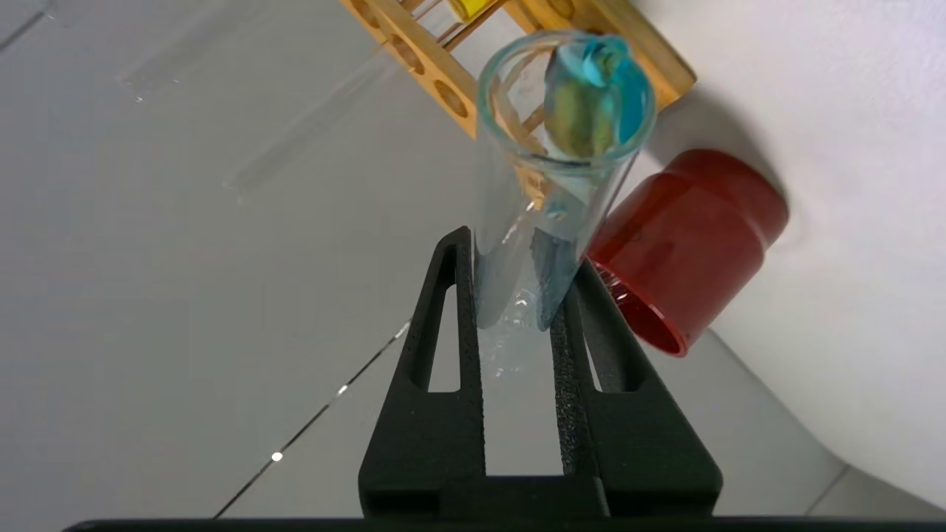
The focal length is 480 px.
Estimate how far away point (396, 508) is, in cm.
6.9
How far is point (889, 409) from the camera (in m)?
0.316
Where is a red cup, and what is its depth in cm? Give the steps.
Pixel: (684, 239)
Edge pixels: (629, 196), (739, 289)
Size in pixels = sqrt((739 - 629)^2 + (289 - 196)^2) = 144 px
Real size ≈ 7.3 cm
Distance from the camera = focal length * real size / size in pixels = 480 * 7.3 / 144 = 24.3 cm
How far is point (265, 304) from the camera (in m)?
0.418
